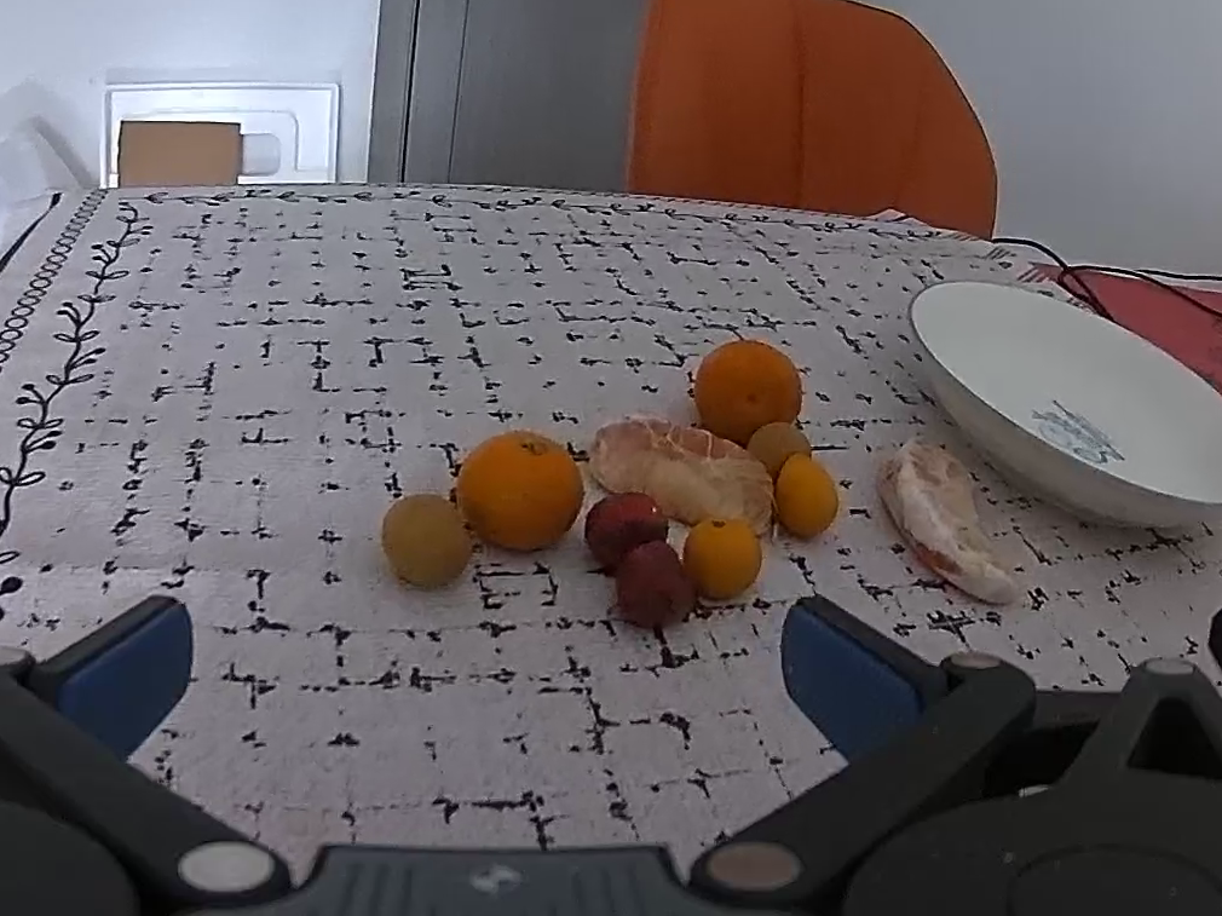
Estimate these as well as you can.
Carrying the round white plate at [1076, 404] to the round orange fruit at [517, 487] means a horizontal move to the left in the frame.
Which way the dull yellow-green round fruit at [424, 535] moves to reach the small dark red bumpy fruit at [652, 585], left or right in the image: right.
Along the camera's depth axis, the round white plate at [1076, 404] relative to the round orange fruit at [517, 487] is farther.
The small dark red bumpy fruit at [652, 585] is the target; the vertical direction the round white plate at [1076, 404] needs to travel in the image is down.
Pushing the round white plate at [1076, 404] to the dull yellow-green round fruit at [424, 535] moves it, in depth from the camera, closer
